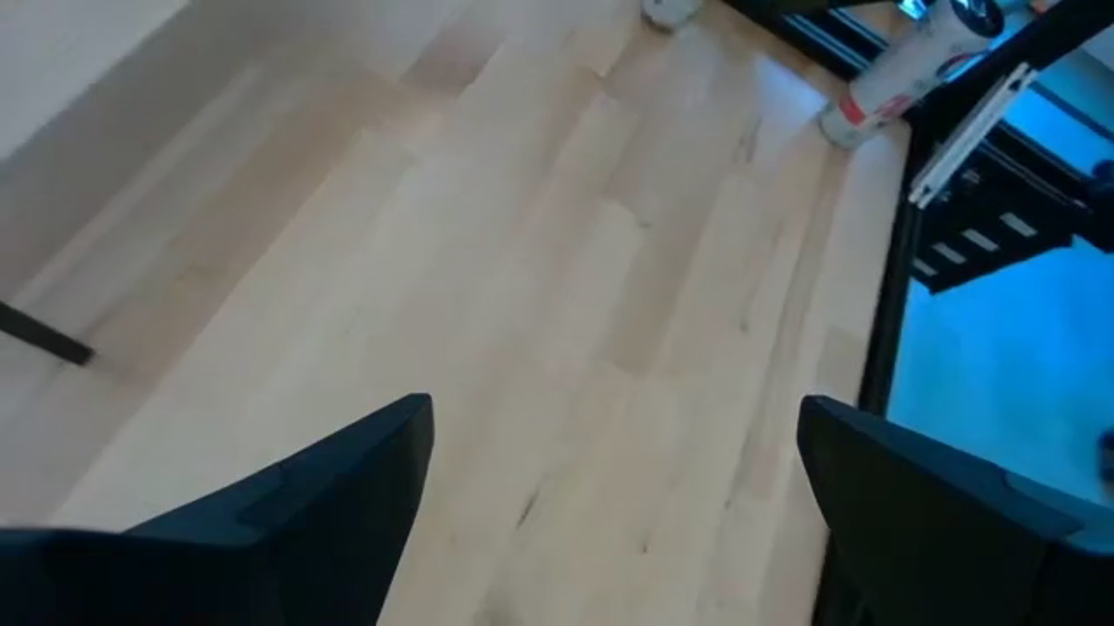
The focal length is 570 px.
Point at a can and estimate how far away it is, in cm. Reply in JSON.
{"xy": [853, 113], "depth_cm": 55.3}
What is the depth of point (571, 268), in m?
0.44
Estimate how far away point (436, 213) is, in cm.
42.4
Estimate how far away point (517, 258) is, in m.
0.43
